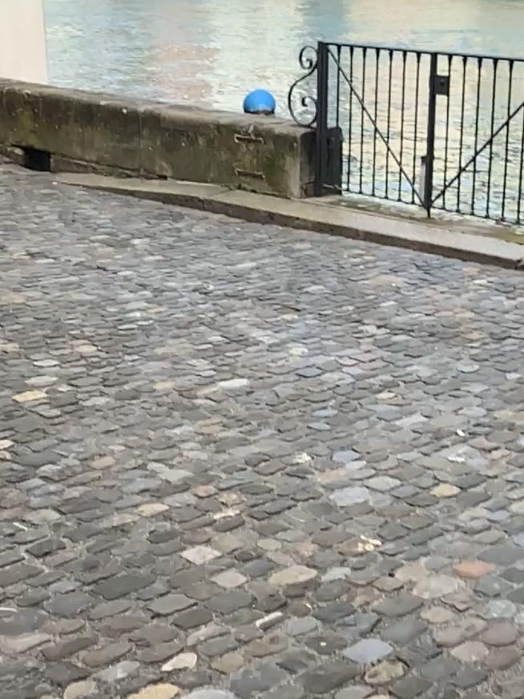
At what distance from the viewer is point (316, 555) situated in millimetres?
3289

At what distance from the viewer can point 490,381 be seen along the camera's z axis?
464 centimetres

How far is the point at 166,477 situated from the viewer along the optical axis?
381cm

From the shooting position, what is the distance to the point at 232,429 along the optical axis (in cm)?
420

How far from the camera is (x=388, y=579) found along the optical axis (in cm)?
315

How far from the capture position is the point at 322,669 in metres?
2.75
